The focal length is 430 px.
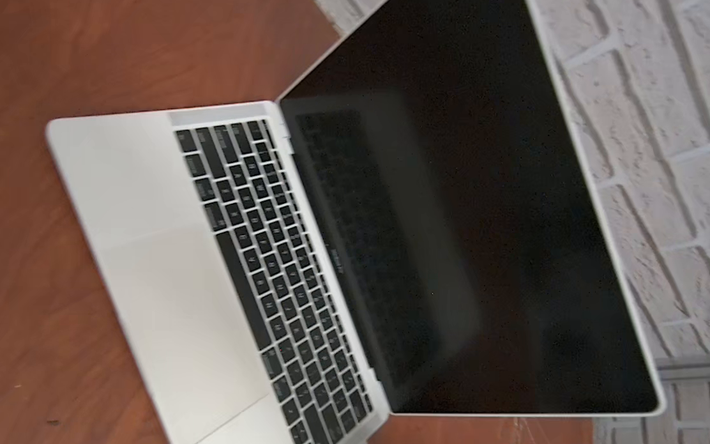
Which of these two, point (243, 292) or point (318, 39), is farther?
point (318, 39)

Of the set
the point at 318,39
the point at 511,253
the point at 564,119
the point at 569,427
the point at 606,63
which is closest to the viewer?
the point at 564,119

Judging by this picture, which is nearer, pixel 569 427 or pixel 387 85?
pixel 387 85

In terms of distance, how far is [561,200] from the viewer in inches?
12.28

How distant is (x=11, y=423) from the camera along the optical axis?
0.189m

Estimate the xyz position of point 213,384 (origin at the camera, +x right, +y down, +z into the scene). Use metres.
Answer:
(-0.101, 0.108, 0.281)

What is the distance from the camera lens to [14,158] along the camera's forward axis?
0.232m

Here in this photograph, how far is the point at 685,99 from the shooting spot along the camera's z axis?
0.583 m

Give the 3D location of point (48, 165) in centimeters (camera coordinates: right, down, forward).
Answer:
(-19.4, -3.5, 24.6)

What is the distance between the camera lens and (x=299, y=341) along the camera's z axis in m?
0.351

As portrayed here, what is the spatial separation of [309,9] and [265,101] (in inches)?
5.97

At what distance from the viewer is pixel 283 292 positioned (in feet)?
1.158

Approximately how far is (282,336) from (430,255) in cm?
13.5

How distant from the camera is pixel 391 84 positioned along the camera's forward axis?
358 mm

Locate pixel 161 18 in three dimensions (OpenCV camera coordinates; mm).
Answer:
(-158, -152, 349)

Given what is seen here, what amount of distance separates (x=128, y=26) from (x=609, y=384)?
1.370 ft

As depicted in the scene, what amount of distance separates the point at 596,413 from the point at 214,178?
319mm

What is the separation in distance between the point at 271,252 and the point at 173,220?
0.089m

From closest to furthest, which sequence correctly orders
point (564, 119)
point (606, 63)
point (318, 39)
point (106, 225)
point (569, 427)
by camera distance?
point (106, 225) < point (564, 119) < point (318, 39) < point (606, 63) < point (569, 427)

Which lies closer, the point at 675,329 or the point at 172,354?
the point at 172,354

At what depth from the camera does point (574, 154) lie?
0.304m

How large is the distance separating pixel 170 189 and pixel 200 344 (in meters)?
0.109

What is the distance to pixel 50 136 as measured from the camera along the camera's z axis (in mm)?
251
